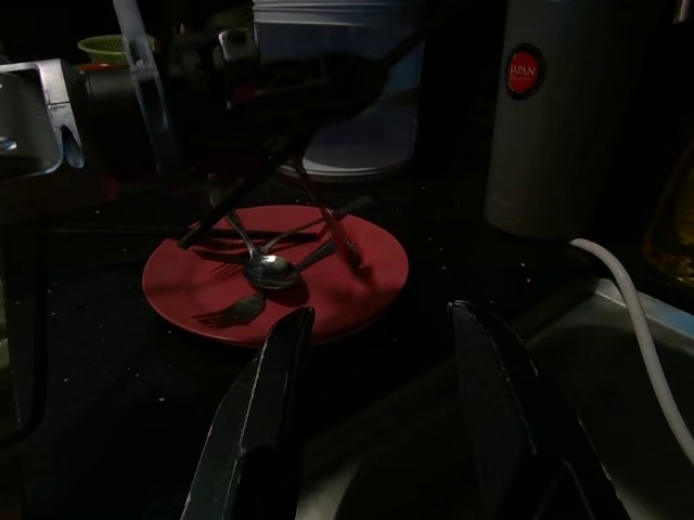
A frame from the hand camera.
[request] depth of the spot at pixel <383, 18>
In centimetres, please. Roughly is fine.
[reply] Around 51 cm
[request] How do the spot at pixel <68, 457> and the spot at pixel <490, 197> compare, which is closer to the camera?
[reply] The spot at pixel <68, 457>
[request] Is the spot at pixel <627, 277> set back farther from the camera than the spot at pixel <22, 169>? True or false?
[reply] True
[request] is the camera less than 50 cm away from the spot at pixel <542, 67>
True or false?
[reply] True
